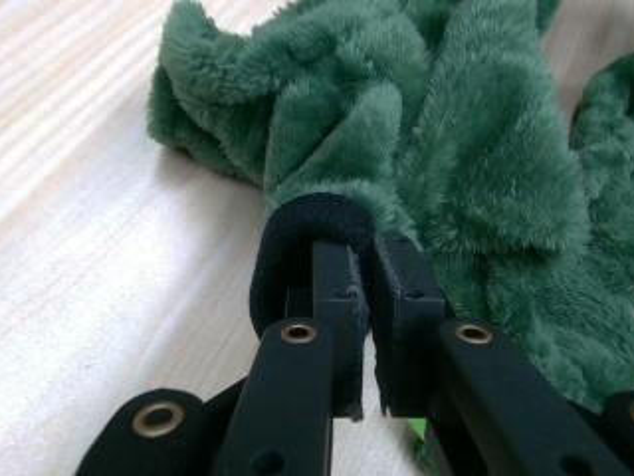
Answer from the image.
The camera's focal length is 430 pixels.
The point at [288, 363] to the point at [248, 167], how far in m? Just the number.
0.095
If I'm looking through this camera, how far away is the dark ribbed cuff at pixel [312, 223] in m? Just the number.
0.085
Are the camera and the green fleece at pixel [478, 149] separated by more than 0.3m? Return a boolean.
False
How far into the scene is the point at [288, 363], counting from the camera in m? Just the number.
0.062
Which one is closer to the lens, the point at [409, 244] or the point at [559, 356], in this image?
point at [409, 244]
Please tell me the depth of the point at [292, 48] as seen from the camera. Give it in m. Just the number.
0.098
What depth does the camera see the point at [551, 44] at in m? Just the number.
0.231
